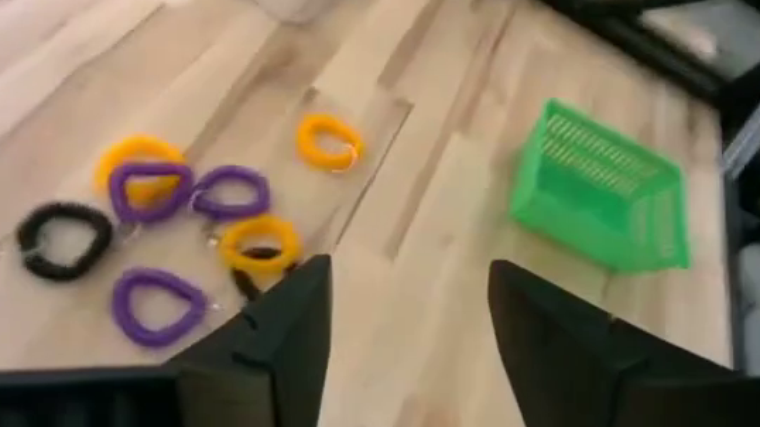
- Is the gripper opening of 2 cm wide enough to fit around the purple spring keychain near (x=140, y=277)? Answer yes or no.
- No.
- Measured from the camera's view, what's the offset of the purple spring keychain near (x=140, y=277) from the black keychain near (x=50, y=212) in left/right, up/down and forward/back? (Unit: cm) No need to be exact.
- 6 cm to the right, 4 cm down, 0 cm back.
